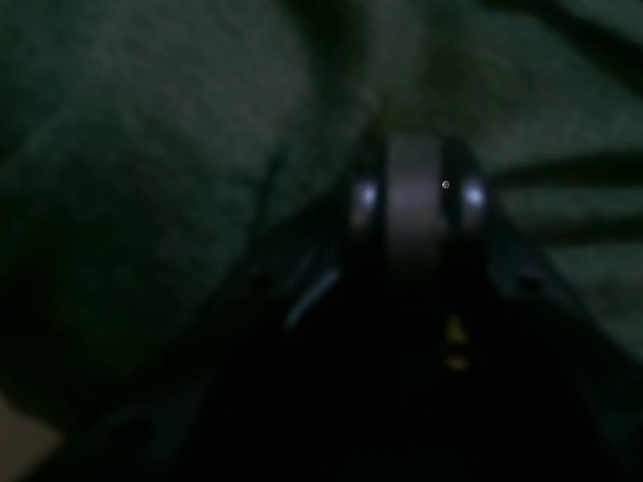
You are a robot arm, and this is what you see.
* **estimated depth of the point at (x=94, y=435) (centimeters):** 7
* **farther target (the point at (x=198, y=393), the point at (x=423, y=219)):** point at (x=423, y=219)
* **d_depth(the point at (x=360, y=85), the point at (x=283, y=261)) (centimeters):** 3
* **lens-to-point at (x=402, y=233) distance (centimeters):** 10
